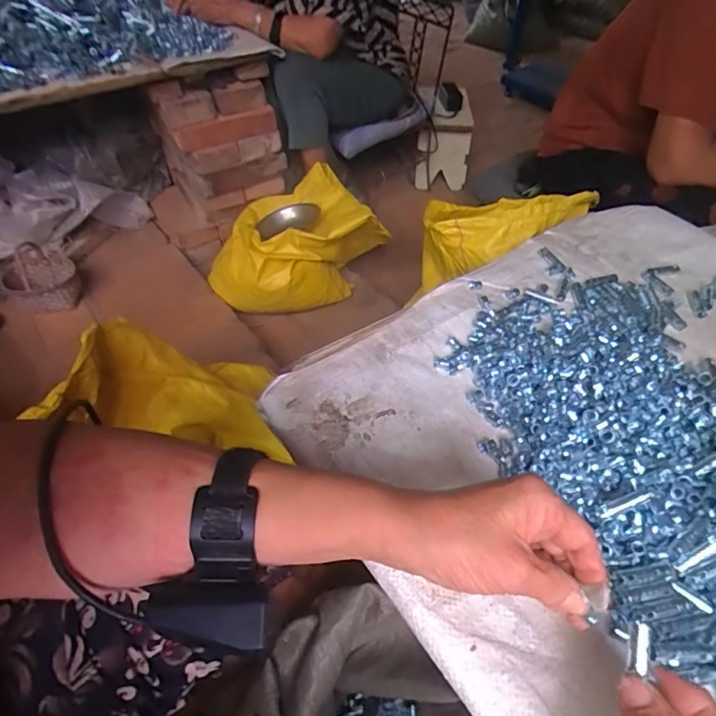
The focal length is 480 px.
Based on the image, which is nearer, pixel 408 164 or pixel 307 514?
pixel 307 514

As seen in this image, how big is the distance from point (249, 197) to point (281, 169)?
118mm

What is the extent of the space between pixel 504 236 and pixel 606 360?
348mm

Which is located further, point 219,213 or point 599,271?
point 219,213

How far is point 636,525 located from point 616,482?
0.036 m

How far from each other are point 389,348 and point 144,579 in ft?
1.001

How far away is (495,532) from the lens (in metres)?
0.255

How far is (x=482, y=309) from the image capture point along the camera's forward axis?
1.780ft

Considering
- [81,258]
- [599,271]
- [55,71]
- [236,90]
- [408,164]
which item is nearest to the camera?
[599,271]

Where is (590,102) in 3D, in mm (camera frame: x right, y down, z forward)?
(491, -541, 1023)

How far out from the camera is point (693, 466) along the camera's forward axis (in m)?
0.391

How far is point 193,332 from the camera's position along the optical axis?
1212 mm

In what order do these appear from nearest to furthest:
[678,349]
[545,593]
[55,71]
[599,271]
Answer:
[545,593] < [678,349] < [599,271] < [55,71]

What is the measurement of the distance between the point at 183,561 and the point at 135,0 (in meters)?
1.532

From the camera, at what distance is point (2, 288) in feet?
3.980

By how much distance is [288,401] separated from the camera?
1.463 ft

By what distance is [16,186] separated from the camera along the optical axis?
4.209ft

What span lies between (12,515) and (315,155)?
1280mm

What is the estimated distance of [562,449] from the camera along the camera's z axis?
15.96 inches

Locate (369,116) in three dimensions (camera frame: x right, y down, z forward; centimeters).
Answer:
(3.4, -73.0, 146.4)

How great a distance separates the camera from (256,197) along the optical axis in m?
1.365

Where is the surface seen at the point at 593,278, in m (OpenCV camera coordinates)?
(0.285, -0.096, 0.586)

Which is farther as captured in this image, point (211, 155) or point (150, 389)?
point (211, 155)
